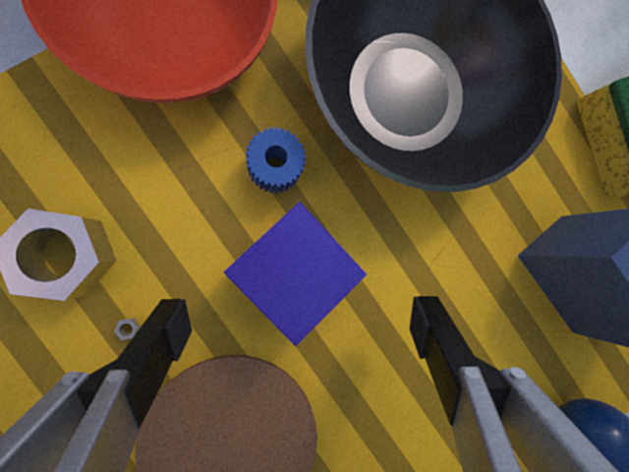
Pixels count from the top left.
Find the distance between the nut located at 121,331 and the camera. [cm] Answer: 17.4 cm
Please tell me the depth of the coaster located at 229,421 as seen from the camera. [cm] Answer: 18.0 cm
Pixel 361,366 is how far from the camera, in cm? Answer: 19.6 cm
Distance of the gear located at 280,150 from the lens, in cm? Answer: 17.8 cm
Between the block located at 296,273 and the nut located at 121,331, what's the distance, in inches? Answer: 3.9 in
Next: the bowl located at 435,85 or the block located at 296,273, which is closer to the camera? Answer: the block
